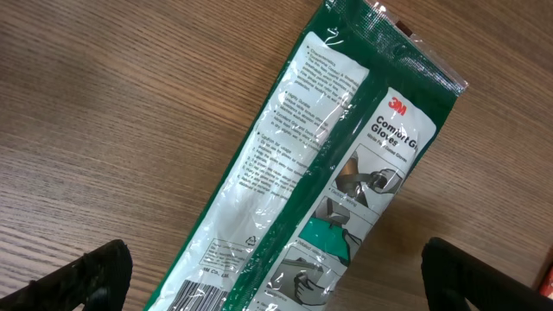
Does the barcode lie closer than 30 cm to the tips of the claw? yes
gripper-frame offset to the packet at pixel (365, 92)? 6.4 cm right, 2.5 cm up and 13.0 cm forward
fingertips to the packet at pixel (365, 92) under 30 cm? yes
